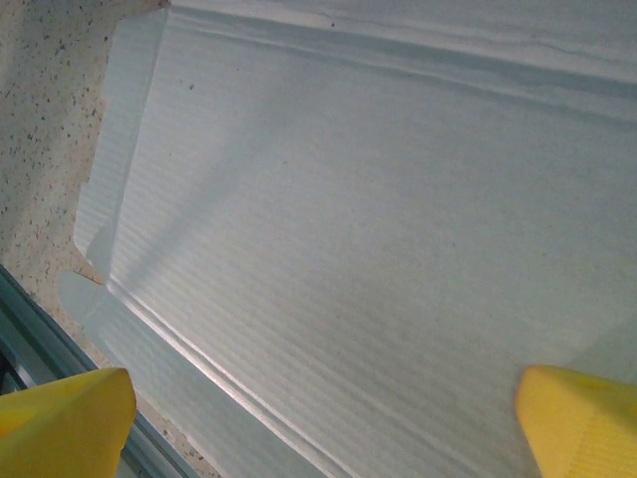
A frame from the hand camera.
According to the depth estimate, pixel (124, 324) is 182 millimeters from the camera.
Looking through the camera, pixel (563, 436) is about 78 millimeters away.
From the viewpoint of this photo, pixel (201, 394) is 155 millimeters away.
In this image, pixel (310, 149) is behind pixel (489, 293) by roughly 27 millimeters.
